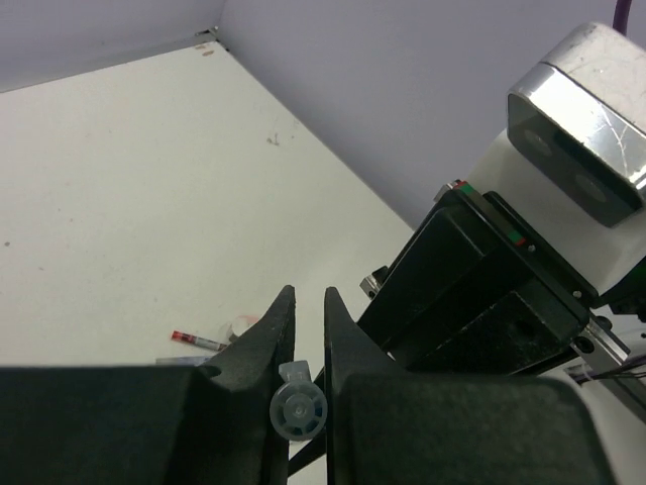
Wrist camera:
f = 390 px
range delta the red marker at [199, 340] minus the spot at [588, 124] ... 40.2 centimeters
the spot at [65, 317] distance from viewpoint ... 44.0 centimeters
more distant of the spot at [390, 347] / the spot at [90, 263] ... The spot at [90, 263]
